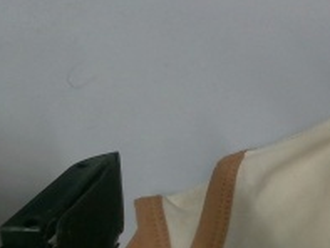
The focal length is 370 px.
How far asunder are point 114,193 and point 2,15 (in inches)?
9.69

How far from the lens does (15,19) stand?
28.5 centimetres

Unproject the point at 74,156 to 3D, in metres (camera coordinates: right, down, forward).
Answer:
(-0.046, 0.017, 0.198)

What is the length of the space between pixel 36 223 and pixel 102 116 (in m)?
0.144

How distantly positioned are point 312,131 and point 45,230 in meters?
0.129

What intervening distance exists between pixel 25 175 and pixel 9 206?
0.059ft

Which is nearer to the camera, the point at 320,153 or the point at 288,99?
the point at 320,153

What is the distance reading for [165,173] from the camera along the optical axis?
0.174 meters

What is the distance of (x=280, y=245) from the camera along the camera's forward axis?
13.6 centimetres

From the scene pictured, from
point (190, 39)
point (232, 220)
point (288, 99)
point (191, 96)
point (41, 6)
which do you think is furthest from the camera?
point (41, 6)

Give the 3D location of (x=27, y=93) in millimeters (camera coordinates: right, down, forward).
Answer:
(-81, -18, 238)

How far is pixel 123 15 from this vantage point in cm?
24.9

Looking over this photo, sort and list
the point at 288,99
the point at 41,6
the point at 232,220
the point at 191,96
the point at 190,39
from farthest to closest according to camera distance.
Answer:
the point at 41,6
the point at 190,39
the point at 191,96
the point at 288,99
the point at 232,220

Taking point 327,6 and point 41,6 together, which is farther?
point 41,6

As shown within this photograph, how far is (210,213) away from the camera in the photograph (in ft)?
0.489

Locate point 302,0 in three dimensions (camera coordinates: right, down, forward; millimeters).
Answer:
(79, -71, 206)

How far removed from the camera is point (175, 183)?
169 mm

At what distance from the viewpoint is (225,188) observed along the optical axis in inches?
5.94

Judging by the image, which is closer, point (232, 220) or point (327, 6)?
point (232, 220)

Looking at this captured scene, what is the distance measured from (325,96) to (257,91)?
1.34 inches

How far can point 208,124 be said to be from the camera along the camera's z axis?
0.181 metres

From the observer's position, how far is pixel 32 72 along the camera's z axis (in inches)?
9.71
